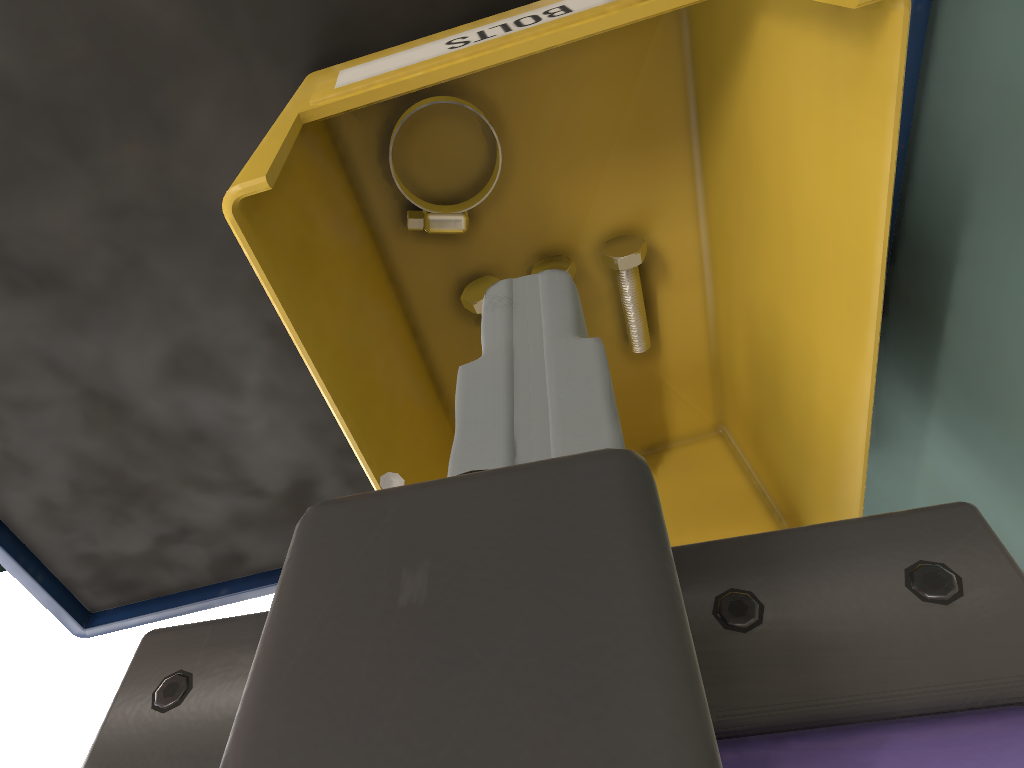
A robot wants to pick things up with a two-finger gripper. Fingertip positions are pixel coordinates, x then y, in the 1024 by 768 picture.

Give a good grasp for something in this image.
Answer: [[610, 200], [624, 291]]

